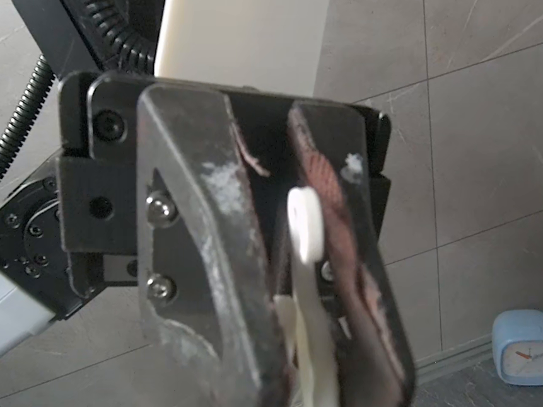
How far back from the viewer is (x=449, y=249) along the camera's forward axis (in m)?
0.669

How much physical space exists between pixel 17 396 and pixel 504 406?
28.69 inches

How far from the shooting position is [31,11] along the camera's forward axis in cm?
17.9

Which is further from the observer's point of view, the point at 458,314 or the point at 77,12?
the point at 458,314

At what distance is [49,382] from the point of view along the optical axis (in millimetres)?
643

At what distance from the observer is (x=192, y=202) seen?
0.263ft

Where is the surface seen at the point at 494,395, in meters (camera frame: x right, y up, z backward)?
(0.339, -0.272, -0.601)

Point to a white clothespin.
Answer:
(310, 323)

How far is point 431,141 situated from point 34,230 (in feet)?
1.736

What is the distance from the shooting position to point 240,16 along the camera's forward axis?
0.123m

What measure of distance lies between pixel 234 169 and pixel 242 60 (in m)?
0.056

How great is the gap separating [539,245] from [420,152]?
0.294 metres

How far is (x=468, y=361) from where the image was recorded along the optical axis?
0.674m

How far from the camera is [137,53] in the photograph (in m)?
0.166

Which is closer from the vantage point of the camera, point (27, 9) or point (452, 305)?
point (27, 9)

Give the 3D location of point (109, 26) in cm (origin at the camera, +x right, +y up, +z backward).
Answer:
(-5.9, 6.0, -16.5)

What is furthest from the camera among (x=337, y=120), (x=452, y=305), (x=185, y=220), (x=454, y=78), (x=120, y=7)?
(x=452, y=305)

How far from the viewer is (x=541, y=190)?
25.91 inches
